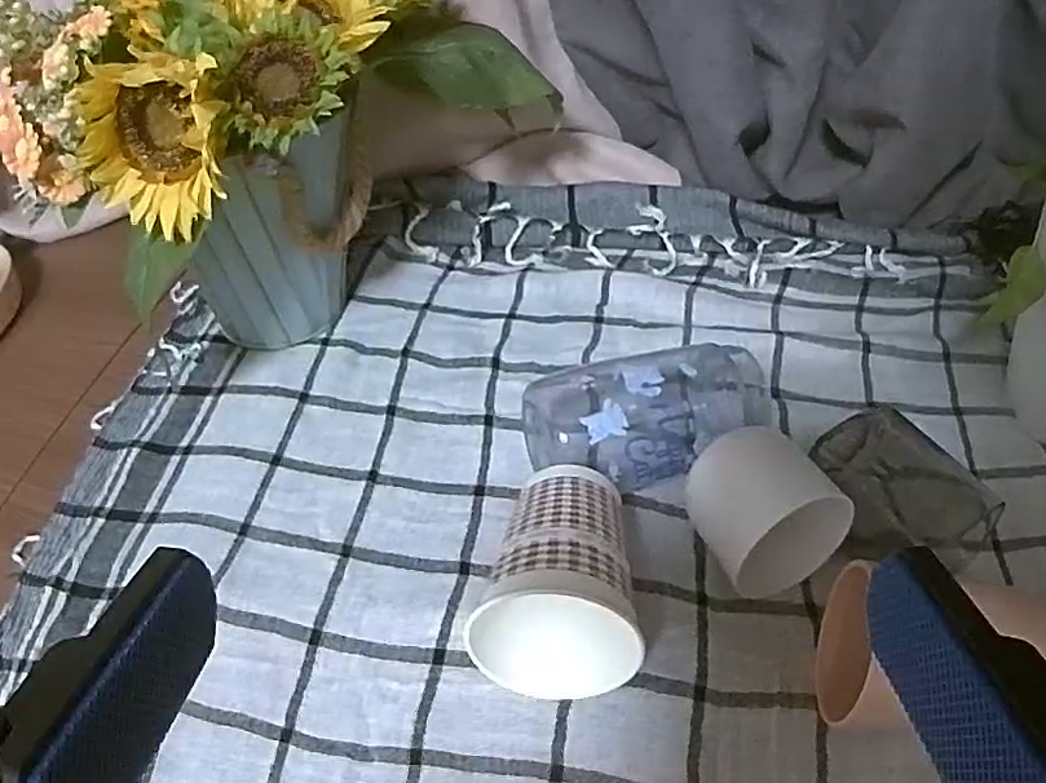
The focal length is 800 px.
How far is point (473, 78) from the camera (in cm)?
47.4
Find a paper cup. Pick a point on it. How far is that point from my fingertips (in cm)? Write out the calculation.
Where the fingertips would meet: pixel (540, 535), depth ≈ 13.1 cm
Paper cup: pixel (760, 503), depth ≈ 34.1 cm
Ahead = object depth - fingertip depth = 34.1 - 13.1 = 21.0 cm
Right of the fingertips ≈ 9.8 cm
Down from the fingertips ≈ 4.4 cm
Distance = √(ahead² + right² + down²) = √(21.0² + 9.8² + 4.4²) = 23.6 cm
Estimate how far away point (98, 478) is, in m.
0.42
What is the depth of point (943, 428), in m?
0.45
